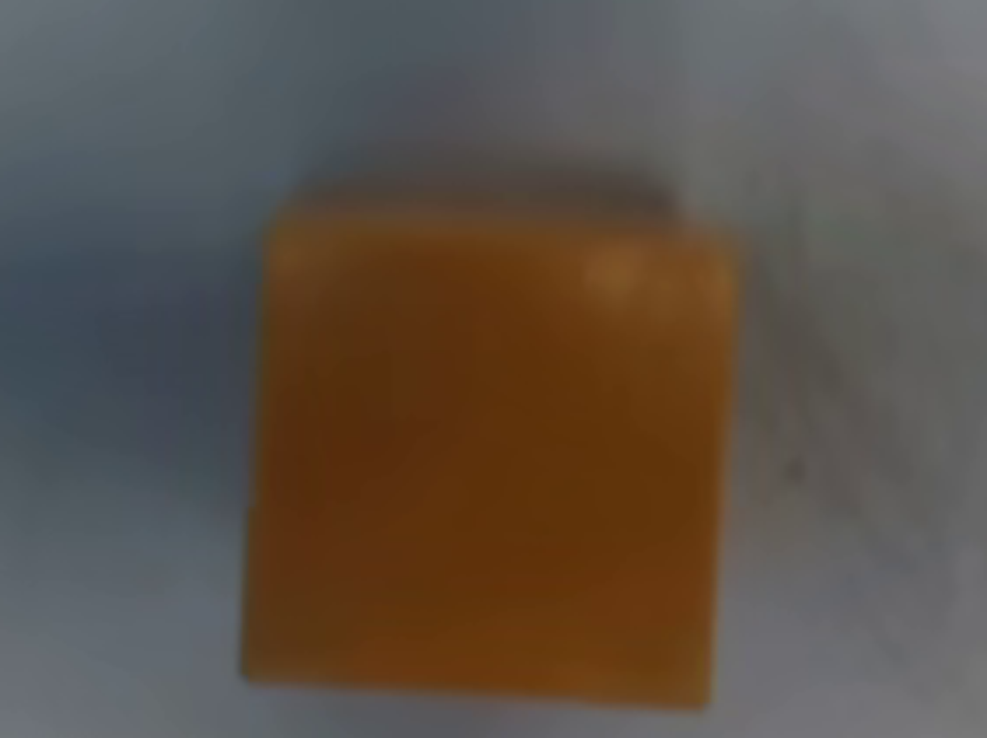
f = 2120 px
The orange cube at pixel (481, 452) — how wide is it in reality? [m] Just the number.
0.043

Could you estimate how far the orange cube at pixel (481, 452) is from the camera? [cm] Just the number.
19.3

